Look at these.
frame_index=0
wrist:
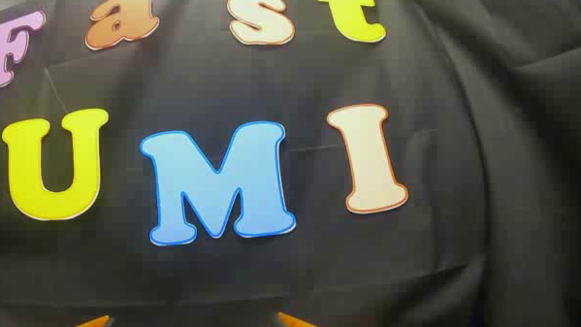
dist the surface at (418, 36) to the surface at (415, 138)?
about 431 mm
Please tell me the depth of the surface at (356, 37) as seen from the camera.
about 892 mm
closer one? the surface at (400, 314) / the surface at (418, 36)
the surface at (400, 314)
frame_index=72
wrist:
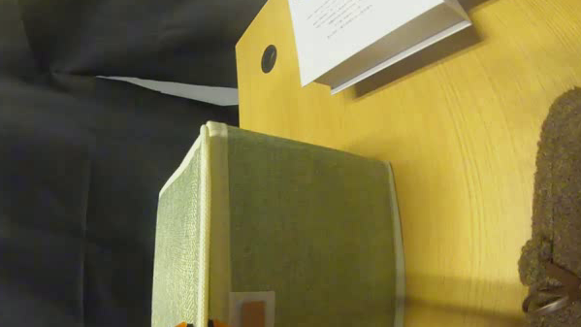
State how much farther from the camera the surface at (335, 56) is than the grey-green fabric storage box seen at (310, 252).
about 74 mm
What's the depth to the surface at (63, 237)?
about 665 mm
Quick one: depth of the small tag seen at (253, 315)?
about 152 mm
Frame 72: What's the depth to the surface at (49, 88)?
about 739 mm
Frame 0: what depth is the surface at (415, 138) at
about 845 mm
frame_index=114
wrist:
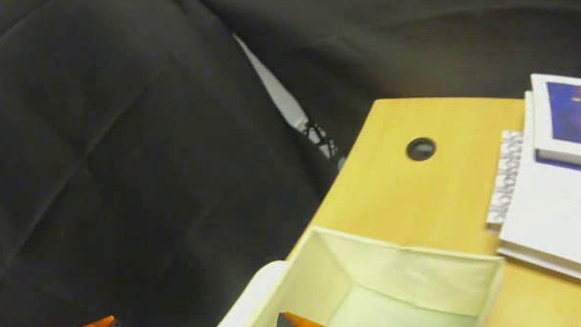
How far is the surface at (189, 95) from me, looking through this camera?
about 748 mm
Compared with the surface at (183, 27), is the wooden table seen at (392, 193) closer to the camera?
yes
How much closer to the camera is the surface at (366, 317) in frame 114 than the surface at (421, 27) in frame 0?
601 mm
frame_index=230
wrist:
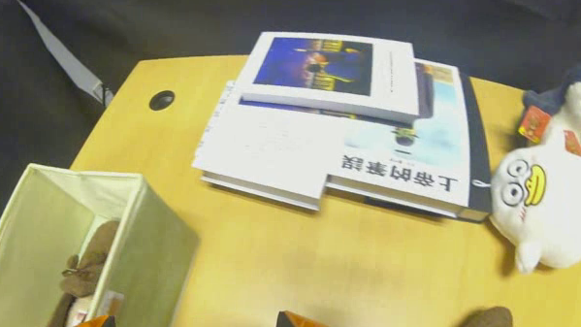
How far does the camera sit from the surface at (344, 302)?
about 337 mm
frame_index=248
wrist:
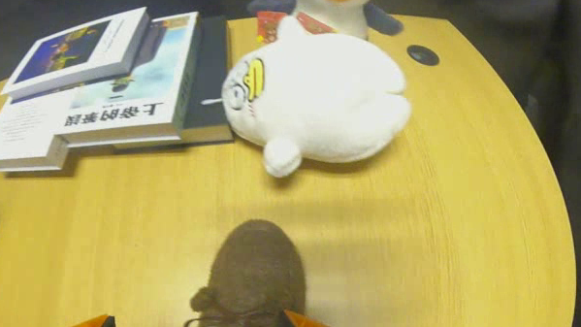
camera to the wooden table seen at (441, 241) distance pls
about 309 mm
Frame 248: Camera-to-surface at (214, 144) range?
about 384 mm
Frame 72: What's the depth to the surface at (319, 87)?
about 410 mm
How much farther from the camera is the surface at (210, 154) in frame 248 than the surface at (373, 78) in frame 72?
58 mm
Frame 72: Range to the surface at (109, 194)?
about 765 mm
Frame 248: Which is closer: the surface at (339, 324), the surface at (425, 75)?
the surface at (339, 324)
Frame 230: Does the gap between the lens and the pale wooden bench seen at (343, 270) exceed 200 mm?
yes
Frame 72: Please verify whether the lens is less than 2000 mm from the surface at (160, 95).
yes
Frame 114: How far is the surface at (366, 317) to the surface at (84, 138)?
about 662 mm
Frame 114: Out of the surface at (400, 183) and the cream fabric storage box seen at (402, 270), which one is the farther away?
the surface at (400, 183)
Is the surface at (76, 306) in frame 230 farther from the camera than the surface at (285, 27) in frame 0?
no
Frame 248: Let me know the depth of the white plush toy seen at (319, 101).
about 277 mm
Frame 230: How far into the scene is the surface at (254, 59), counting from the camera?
about 460 mm
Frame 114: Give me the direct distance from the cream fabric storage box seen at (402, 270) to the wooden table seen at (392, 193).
about 246 mm
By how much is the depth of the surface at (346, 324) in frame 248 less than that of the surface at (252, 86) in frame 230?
161 mm
